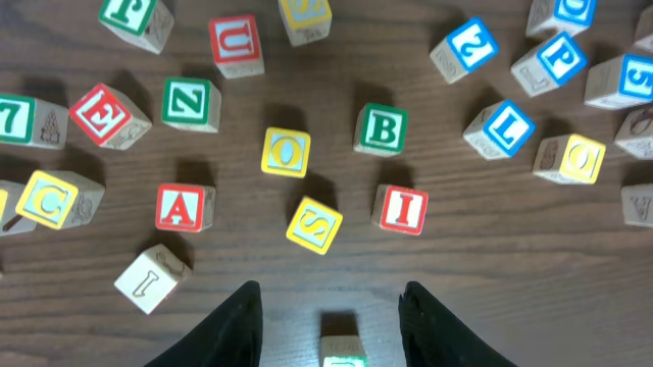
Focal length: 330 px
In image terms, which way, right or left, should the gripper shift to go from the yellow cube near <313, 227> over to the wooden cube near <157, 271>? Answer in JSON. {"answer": "left"}
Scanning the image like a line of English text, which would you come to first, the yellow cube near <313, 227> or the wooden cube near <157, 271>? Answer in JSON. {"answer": "the wooden cube"}
